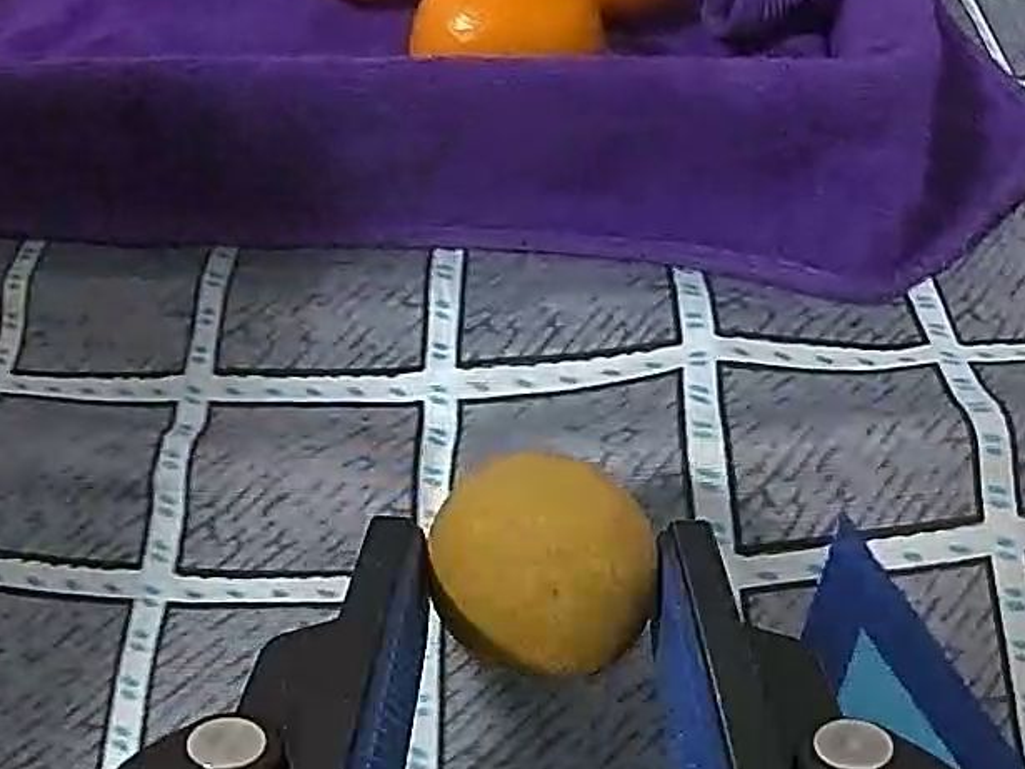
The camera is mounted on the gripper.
Question: right or left: where does the yellow-green fruit at 542,557 have to go to get to the purple towel at 135,69?
Answer: left

Question: Against the purple towel at 135,69, is the yellow-green fruit at 542,557 farther from or nearer to the camera? Reply farther or closer.
Answer: closer

Question: On screen, is the yellow-green fruit at 542,557 positioned down or up compared with the purple towel at 135,69?
Answer: down

Question: Quick one: the yellow-green fruit at 542,557 narrower than 5.8 cm?
Answer: yes

